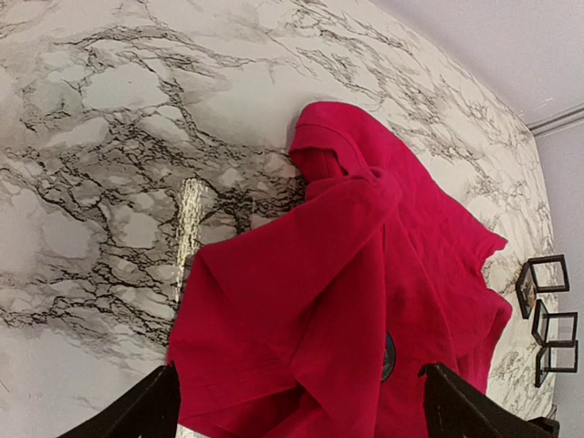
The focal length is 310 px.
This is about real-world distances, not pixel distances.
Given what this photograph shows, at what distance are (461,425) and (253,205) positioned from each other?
0.562 feet

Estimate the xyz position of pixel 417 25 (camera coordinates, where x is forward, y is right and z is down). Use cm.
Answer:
(39.5, 19.1, -31.9)

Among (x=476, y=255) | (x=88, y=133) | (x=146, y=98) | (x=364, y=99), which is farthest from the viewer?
(x=476, y=255)

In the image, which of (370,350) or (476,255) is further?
(476,255)

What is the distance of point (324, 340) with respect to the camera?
17.4 cm

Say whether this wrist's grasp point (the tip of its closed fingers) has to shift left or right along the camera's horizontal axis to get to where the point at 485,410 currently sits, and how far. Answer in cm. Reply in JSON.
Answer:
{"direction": "right", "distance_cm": 4.7}

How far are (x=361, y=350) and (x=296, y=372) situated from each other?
0.043 metres

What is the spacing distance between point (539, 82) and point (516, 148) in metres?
0.170

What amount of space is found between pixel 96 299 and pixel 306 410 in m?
0.138

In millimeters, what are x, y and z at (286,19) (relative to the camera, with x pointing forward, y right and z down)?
(254, -11, -200)

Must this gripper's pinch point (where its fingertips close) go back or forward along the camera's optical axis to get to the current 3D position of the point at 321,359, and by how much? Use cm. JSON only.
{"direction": "forward", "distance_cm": 8.2}

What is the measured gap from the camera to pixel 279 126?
0.225 metres

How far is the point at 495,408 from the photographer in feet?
0.191

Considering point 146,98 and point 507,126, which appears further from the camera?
point 507,126

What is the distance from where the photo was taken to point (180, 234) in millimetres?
175

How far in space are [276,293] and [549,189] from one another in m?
0.803

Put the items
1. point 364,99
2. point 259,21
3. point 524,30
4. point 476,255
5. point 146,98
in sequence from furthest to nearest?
point 524,30 → point 476,255 → point 364,99 → point 259,21 → point 146,98

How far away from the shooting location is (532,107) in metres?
0.562

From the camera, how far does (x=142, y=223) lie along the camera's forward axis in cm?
16.5

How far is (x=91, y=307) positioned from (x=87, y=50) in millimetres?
173

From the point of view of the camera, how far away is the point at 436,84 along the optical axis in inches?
14.57

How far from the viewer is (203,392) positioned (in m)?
0.150

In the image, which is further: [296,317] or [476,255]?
[476,255]

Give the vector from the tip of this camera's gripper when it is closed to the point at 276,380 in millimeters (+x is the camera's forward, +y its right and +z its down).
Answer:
(82, -14, 44)

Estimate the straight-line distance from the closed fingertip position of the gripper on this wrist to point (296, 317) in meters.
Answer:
0.080

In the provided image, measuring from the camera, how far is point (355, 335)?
173 millimetres

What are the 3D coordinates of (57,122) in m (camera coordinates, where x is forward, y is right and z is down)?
(0.145, -0.150, -0.064)
